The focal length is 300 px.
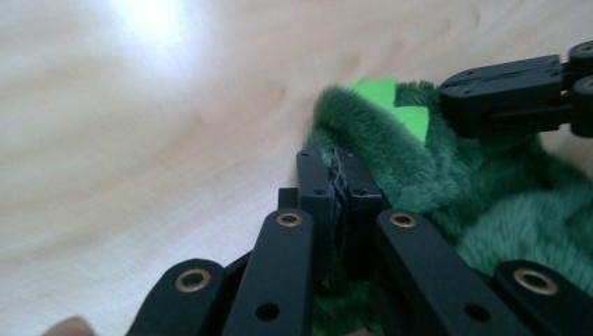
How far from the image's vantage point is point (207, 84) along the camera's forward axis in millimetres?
138

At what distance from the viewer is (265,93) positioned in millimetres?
142

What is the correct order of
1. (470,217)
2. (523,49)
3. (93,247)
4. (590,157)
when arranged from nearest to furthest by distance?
(93,247) → (470,217) → (590,157) → (523,49)

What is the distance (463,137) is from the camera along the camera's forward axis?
139 mm

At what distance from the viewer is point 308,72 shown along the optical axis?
153 millimetres

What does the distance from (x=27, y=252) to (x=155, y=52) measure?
94mm

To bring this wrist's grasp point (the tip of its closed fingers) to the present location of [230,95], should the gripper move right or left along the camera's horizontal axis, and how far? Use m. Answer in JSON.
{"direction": "left", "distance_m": 0.040}

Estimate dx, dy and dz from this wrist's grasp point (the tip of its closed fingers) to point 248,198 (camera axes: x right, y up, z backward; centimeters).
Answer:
(-2.8, -0.4, -0.4)

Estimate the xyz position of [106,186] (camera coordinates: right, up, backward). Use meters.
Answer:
(-0.068, -0.007, -0.108)

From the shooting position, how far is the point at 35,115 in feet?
0.377

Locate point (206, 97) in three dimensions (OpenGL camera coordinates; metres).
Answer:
(-0.040, 0.031, -0.134)

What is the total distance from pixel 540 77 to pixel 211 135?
137mm

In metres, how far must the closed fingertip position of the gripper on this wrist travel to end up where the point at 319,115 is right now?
0.034

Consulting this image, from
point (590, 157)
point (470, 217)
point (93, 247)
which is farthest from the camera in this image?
point (590, 157)

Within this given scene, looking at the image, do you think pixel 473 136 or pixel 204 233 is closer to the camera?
pixel 204 233

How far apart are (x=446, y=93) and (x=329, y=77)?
0.183 feet

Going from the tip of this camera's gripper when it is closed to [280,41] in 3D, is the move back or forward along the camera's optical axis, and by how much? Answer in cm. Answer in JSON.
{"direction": "forward", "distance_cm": 4.6}

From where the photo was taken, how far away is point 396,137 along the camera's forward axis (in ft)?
0.366

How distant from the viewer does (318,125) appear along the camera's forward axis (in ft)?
0.429

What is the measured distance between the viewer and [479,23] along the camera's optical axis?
207mm

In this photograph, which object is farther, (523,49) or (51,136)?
(523,49)

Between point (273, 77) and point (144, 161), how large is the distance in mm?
70

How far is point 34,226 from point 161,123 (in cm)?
5.4

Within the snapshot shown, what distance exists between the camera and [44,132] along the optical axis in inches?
4.43

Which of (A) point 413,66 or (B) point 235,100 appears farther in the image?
(A) point 413,66

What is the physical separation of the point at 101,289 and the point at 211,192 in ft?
0.150

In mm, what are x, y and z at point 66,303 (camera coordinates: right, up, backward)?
(-69, -40, -90)
